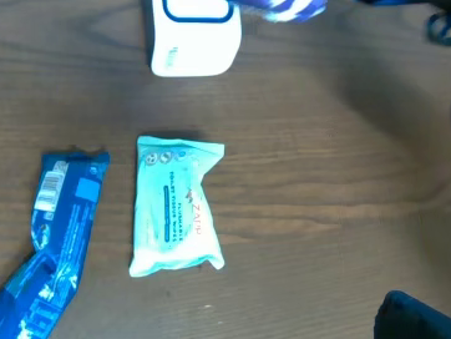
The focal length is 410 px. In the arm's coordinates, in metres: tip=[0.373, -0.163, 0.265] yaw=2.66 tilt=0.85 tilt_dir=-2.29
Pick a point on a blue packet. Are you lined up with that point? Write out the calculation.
Blue packet: pixel (30, 304)
Where the gripper would land if lowered vertically: (96, 321)
Offset right in the picture ≈ -0.053 m
Offset up in the picture ≈ 0.012 m
Picture right, in the arm's axes = (cos(yaw), sin(yaw)) = (cos(2.66), sin(2.66)) = (-0.886, 0.463)
Picture up, in the arm's axes = (-sin(yaw), cos(yaw)) = (-0.463, -0.886)
Move = offset right × picture right + offset up × picture up = -0.053 × (-0.886, 0.463) + 0.012 × (-0.463, -0.886) = (0.041, -0.035) m
Goal = tip + move = (0.373, -0.163) + (0.041, -0.035) = (0.414, -0.198) m
Distance to move = √(0.041² + (-0.035)²) = 0.054 m
Lined up (within 0.02 m)? 0.054 ≥ 0.02, so no
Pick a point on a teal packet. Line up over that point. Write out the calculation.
Teal packet: pixel (176, 243)
Where the gripper would land if lowered vertically: (96, 321)
Offset right in the picture ≈ 0.059 m
Offset up in the picture ≈ 0.062 m
Picture right, in the arm's axes = (cos(yaw), sin(yaw)) = (cos(2.66), sin(2.66)) = (-0.886, 0.463)
Picture up, in the arm's axes = (-sin(yaw), cos(yaw)) = (-0.463, -0.886)
Move = offset right × picture right + offset up × picture up = 0.059 × (-0.886, 0.463) + 0.062 × (-0.463, -0.886) = (-0.081, -0.028) m
Goal = tip + move = (0.373, -0.163) + (-0.081, -0.028) = (0.292, -0.191) m
Distance to move = √((-0.081)² + (-0.028)²) = 0.086 m
Lined up before the move (within 0.02 m)? 0.086 ≥ 0.02, so no
